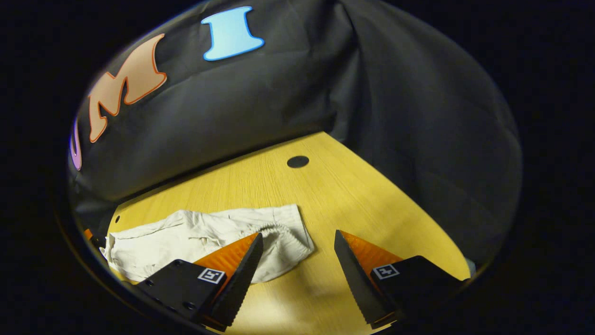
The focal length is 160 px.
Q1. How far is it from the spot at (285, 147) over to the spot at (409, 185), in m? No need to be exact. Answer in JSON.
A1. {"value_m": 0.49}

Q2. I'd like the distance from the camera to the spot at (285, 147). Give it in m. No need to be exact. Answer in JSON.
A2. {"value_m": 0.44}

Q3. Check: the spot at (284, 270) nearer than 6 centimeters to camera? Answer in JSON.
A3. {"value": false}

